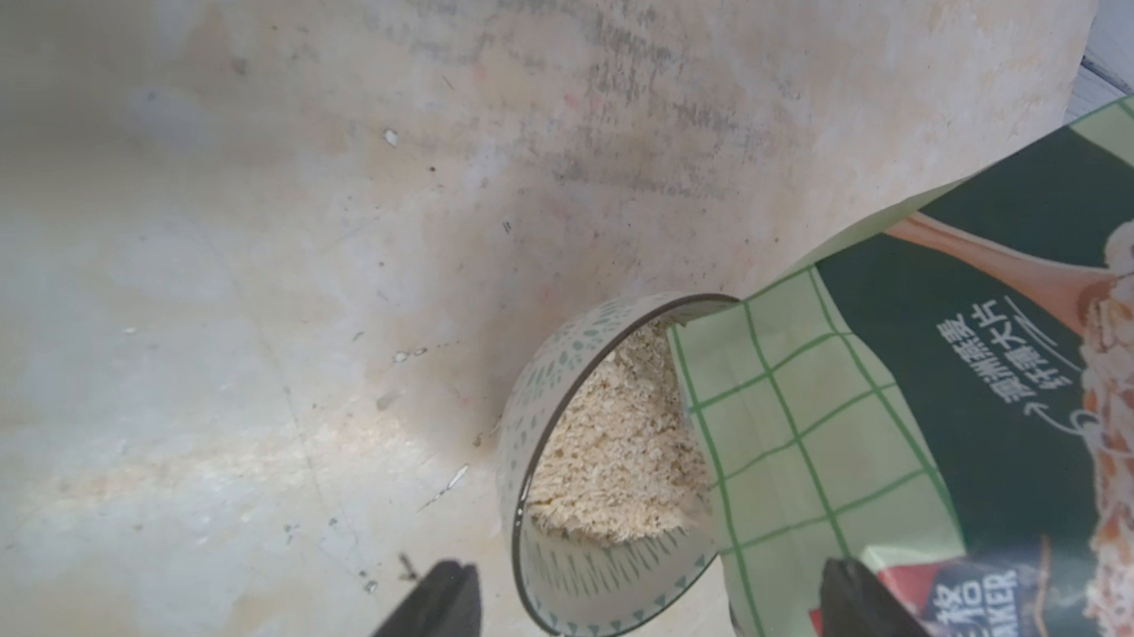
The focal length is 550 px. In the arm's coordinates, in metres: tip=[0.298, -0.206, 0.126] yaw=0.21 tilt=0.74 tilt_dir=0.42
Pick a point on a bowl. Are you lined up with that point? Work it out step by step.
Bowl: pixel (593, 586)
Where the gripper would land if lowered straight down: (395, 343)
Gap right in the image ≈ 0.041 m
Gap up in the image ≈ -0.085 m
Image right, in the arm's axes = (cos(yaw), sin(yaw)) = (cos(0.21), sin(0.21)) = (0.978, 0.208)
Image up, in the arm's axes = (-sin(yaw), cos(yaw)) = (-0.208, 0.978)
Move = gap right * image right + gap up * image up = 0.041 * (0.978, 0.208) + (-0.085) * (-0.208, 0.978) = (0.058, -0.075) m
Target = tip + move = (0.298, -0.206) + (0.058, -0.075) = (0.356, -0.281) m
Distance to move = sqrt(0.058^2 + (-0.075)^2) = 0.095 m
Lined up (within 0.02 m)? 0.095 >= 0.02, so no
